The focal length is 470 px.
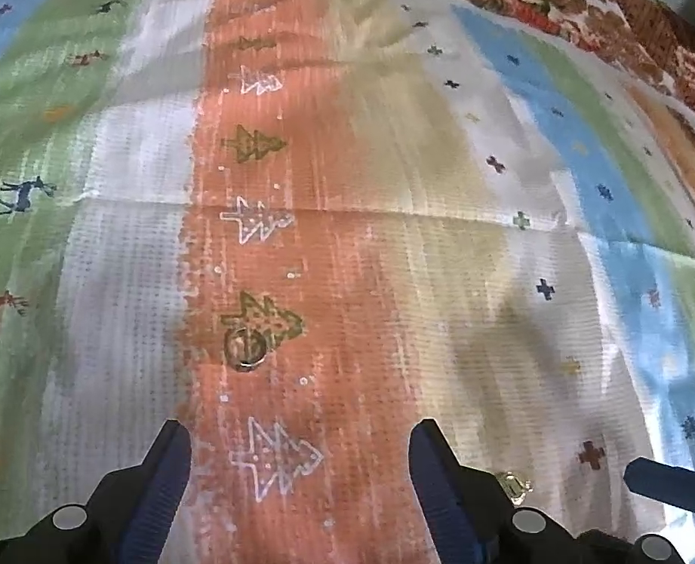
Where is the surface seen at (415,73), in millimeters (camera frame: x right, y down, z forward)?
(67, -196, 404)

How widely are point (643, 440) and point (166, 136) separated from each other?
1.226 feet

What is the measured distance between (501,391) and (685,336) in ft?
0.79

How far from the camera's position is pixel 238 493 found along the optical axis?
0.18 m

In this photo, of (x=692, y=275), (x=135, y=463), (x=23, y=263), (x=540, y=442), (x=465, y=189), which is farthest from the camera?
(x=692, y=275)

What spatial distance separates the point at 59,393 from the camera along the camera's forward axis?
0.567ft

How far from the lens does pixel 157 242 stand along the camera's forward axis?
233 mm

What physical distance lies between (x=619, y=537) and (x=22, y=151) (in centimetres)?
43.6

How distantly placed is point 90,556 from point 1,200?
23.9cm

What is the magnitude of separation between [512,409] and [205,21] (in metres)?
0.40

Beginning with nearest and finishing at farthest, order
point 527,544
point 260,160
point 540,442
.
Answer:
point 527,544, point 540,442, point 260,160

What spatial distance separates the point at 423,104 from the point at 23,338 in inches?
13.53

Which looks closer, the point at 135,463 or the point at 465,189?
the point at 135,463

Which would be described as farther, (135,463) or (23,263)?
(23,263)

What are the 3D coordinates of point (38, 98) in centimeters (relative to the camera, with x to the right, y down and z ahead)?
(-21.9, -14.0, 26.4)

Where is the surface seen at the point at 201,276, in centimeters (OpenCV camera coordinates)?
(-7.5, -0.3, 22.9)

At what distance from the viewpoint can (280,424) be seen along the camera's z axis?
7.91 inches

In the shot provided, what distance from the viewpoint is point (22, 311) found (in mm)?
186

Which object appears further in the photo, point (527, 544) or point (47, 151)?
point (47, 151)

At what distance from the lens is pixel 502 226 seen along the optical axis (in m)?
0.32

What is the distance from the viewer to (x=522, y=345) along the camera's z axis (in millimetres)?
268

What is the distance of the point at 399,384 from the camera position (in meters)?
0.23

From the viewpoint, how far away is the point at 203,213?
25.2cm
